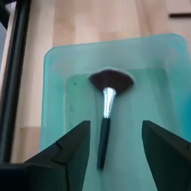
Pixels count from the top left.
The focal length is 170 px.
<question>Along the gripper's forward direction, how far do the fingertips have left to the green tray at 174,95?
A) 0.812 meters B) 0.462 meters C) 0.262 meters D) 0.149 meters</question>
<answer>D</answer>
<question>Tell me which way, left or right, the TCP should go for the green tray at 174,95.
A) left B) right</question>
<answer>B</answer>
